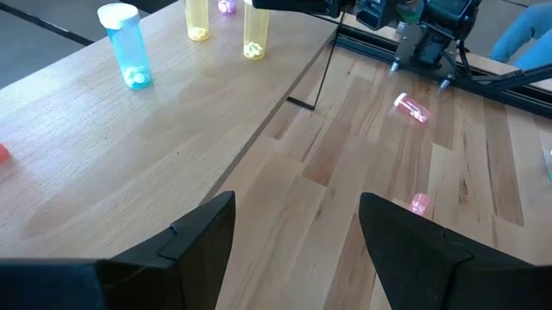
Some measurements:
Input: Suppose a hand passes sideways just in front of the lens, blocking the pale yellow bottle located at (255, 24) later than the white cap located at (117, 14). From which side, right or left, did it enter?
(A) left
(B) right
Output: (A)
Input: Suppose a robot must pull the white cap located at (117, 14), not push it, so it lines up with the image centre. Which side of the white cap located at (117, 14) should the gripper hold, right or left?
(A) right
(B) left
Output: (A)
